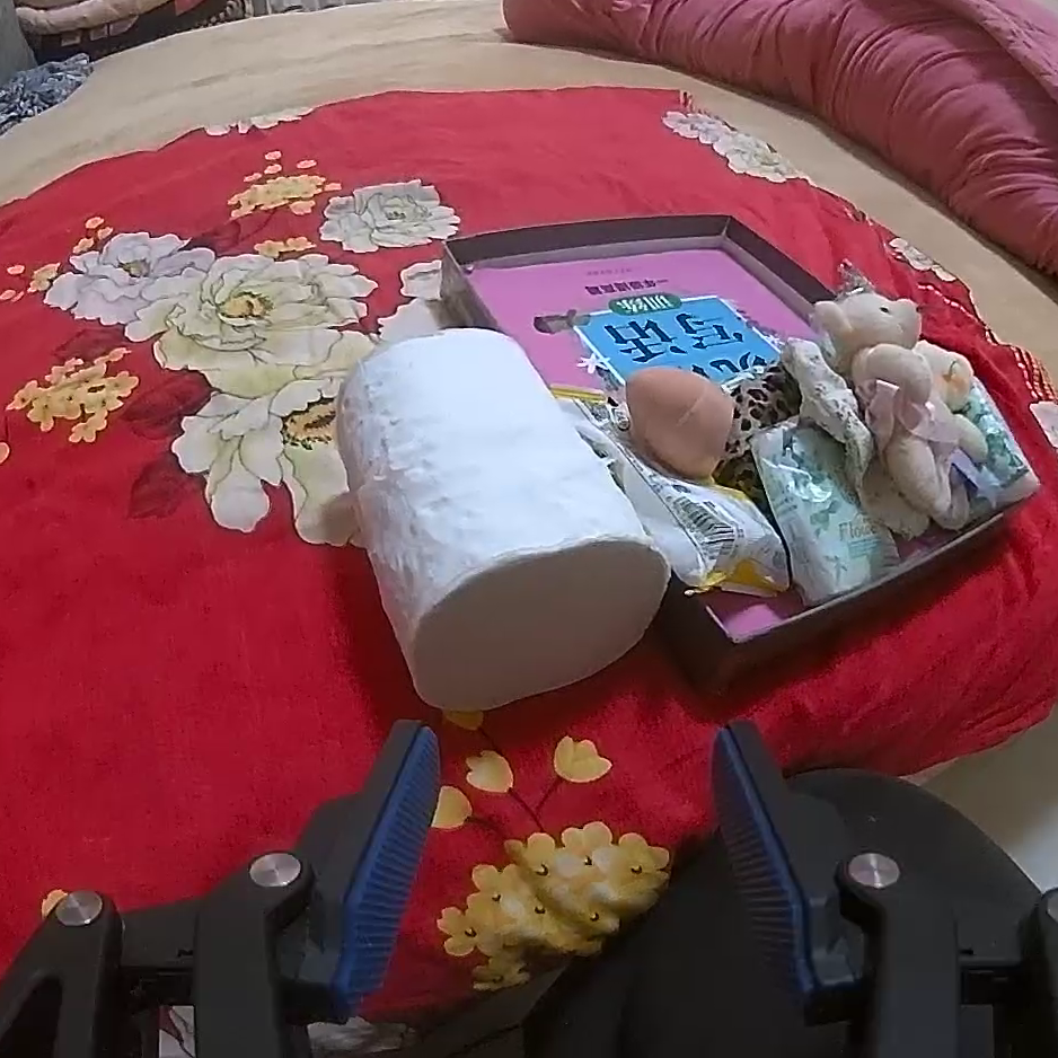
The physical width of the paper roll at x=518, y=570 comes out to 0.082 metres.
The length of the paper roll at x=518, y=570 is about 0.143 metres.
